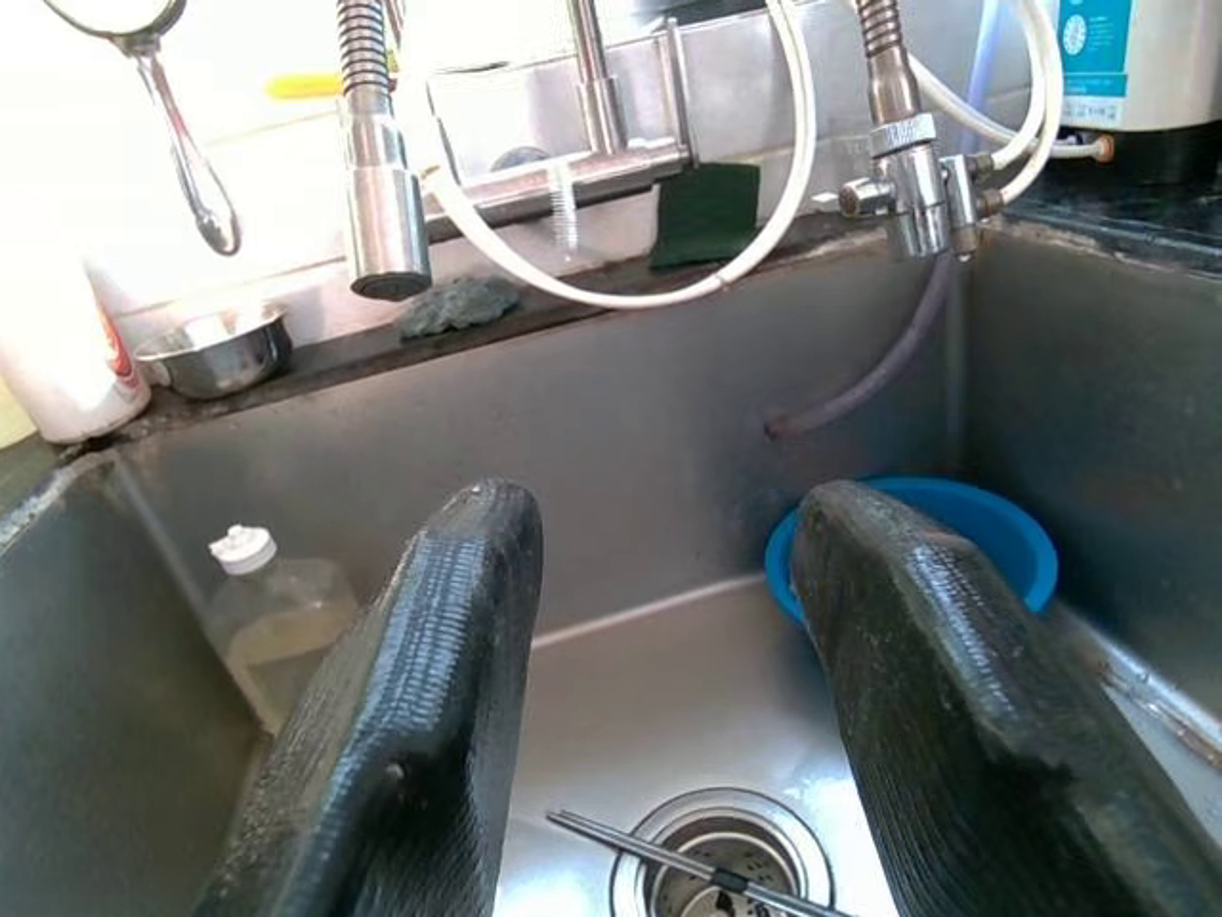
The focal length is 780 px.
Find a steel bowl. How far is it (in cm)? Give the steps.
Location: (218, 354)
Endpoints: (155, 372), (286, 336)
Span in the image = √((286 − 155)² + (372 − 336)²) = 136 px
True span ≈ 7.3 cm
Distance = focal length × true span / span in the image = 780 × 7.3 / 136 = 41.9 cm
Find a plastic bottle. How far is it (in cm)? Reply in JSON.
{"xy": [281, 610], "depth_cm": 43.7}
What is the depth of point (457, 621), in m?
0.064
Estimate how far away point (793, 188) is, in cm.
47.1
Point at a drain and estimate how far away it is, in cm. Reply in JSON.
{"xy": [732, 830], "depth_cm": 41.0}
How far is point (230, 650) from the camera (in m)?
0.440
